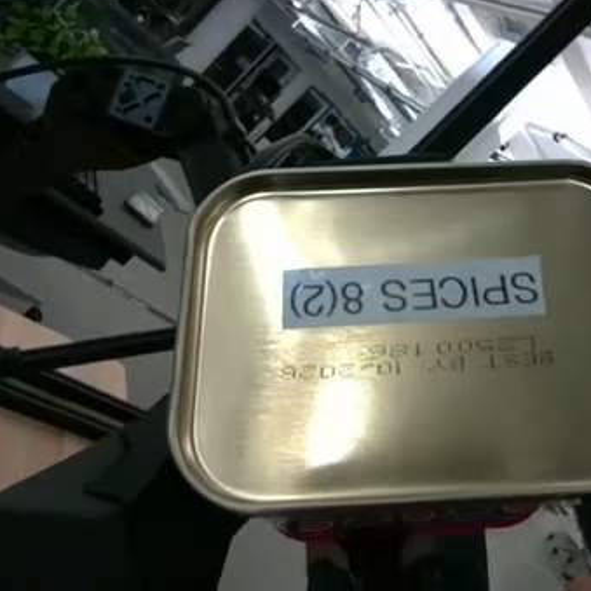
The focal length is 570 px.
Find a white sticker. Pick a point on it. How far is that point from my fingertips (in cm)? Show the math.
Where the fingertips would meet: at (418, 381), depth: about 11.0 cm
White sticker: at (483, 288), depth: about 7.2 cm
Ahead = object depth - fingertip depth = 7.2 - 11.0 = -3.8 cm
Right of the fingertips: about 0.5 cm
Down from the fingertips: about -1.8 cm
Total distance = sqrt(ahead^2 + right^2 + down^2) = sqrt((-3.8)^2 + 0.5^2 + (-1.8)^2) = 4.2 cm
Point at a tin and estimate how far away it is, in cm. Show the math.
Pixel: (433, 349)
Edges: (424, 166), (443, 500)
Span in pixels = sqrt((443 - 424)^2 + (500 - 166)^2) = 335 px
True span: about 4.3 cm
Distance from the camera = focal length * true span / span in pixels = 570 * 4.3 / 335 = 7.3 cm
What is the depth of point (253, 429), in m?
0.07
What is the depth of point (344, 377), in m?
0.07
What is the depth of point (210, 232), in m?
0.08
